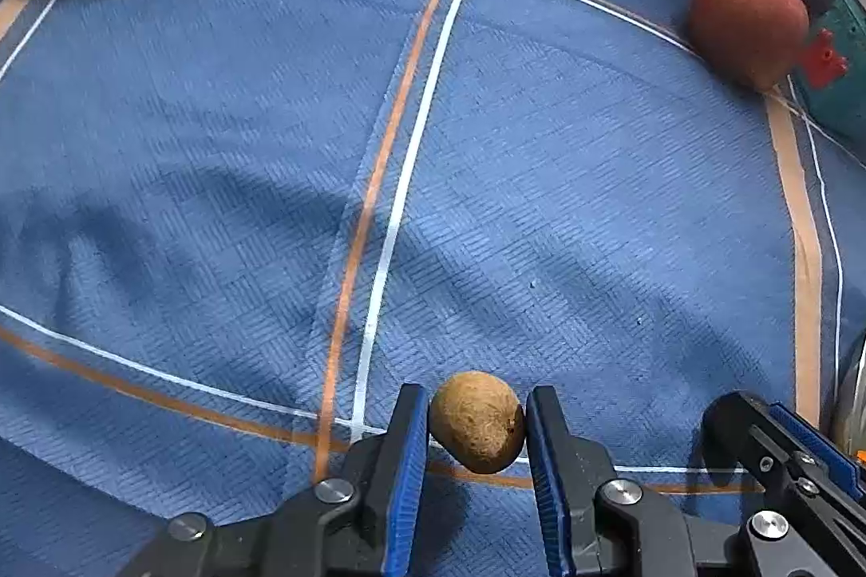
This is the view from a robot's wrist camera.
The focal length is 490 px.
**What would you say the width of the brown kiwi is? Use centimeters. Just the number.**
2.6

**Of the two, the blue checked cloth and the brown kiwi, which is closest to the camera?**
brown kiwi

